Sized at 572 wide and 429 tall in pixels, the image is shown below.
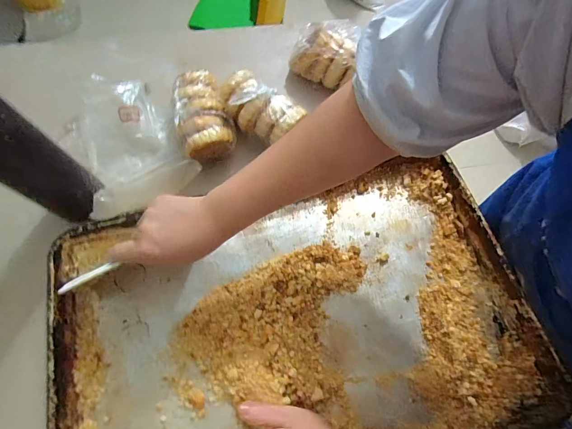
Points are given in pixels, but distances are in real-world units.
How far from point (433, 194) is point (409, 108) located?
0.284 m

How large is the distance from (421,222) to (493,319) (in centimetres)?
16.5

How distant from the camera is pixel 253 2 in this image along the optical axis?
1076mm

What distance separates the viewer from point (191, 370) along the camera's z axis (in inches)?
17.03

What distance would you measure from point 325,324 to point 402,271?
0.457ft

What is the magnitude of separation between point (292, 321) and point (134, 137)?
40.1cm

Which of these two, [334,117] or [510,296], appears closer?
[334,117]

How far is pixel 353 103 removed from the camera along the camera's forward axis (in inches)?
12.88

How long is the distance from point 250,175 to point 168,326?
254mm

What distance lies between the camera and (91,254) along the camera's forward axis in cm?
48.1

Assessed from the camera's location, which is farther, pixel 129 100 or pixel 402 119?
pixel 129 100

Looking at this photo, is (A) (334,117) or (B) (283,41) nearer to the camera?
(A) (334,117)

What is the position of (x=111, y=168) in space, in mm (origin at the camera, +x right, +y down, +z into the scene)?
(-294, -77, 556)

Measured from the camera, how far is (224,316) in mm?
454

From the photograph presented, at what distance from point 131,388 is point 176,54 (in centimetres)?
57.6

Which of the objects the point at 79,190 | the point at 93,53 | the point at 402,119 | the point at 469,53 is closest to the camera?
the point at 469,53

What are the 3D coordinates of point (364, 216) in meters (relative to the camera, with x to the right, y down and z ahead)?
(0.124, 0.004, 0.516)

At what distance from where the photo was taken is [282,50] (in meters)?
0.653

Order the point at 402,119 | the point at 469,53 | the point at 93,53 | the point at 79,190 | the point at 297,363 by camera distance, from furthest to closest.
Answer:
the point at 93,53, the point at 79,190, the point at 297,363, the point at 402,119, the point at 469,53

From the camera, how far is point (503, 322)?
459mm

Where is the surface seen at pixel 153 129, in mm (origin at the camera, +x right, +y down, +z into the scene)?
(-233, -150, 579)

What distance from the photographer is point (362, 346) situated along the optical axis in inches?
17.40

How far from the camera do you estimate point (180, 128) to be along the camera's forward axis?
19.70 inches
